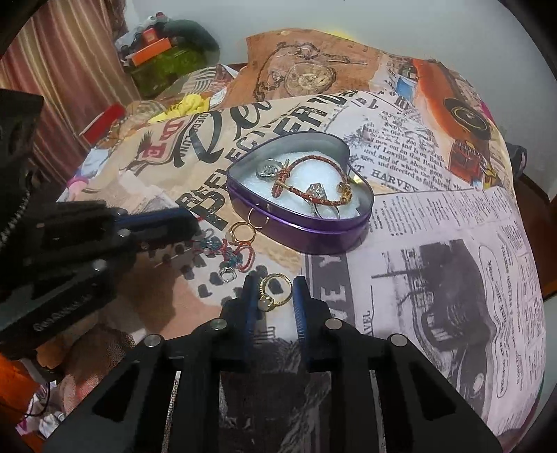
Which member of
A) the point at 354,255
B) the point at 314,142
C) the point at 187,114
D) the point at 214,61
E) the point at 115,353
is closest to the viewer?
the point at 115,353

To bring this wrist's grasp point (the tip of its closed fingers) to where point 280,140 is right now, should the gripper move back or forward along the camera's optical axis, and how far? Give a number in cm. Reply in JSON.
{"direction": "forward", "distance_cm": 4.0}

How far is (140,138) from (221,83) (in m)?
0.70

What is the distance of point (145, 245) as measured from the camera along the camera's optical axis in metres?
0.10

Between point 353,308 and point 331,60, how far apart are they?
1.857 ft

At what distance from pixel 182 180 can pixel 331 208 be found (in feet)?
0.54

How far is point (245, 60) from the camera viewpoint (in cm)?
121.8

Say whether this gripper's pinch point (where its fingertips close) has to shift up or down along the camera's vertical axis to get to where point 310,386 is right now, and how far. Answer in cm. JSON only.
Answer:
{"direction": "down", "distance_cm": 4.1}

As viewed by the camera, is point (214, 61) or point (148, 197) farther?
point (214, 61)

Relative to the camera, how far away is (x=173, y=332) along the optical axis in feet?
0.35

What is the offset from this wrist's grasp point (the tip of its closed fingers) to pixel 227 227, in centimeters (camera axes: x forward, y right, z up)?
(2.6, -3.3, 3.9)

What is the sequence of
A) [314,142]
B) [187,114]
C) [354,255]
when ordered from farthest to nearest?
1. [187,114]
2. [314,142]
3. [354,255]

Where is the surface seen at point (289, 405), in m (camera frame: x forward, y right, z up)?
(0.078, 0.009, -0.084)

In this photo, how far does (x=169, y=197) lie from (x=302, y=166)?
5.00 inches

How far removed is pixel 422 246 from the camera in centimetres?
12.9

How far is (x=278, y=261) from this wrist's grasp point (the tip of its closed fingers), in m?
0.02

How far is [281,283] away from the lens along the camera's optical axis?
126 mm

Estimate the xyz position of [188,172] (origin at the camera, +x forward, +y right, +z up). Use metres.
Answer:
(0.228, -0.095, 0.066)

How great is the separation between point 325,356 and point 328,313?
2.5 cm

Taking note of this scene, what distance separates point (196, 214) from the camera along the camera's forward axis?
0.539ft

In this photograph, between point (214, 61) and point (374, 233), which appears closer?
point (374, 233)

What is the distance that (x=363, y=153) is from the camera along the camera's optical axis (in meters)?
0.19

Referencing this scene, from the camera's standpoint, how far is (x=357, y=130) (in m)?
0.21

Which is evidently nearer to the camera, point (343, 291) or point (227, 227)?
point (343, 291)

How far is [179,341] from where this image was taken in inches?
2.70

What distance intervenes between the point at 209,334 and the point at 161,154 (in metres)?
0.27

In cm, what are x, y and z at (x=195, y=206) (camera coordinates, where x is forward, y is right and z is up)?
(17.2, -6.4, 2.0)
